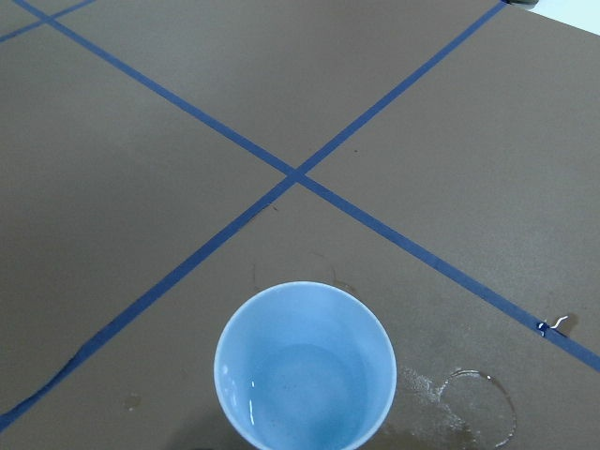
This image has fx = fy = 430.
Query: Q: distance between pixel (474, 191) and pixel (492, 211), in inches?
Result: 0.9 inches
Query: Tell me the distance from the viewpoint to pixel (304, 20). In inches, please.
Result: 20.3 inches
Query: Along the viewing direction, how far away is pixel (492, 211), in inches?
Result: 13.4 inches
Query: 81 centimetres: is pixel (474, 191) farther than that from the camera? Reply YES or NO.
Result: NO
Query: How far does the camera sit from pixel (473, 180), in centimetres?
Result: 36.0 centimetres
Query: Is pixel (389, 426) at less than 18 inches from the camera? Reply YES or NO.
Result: YES
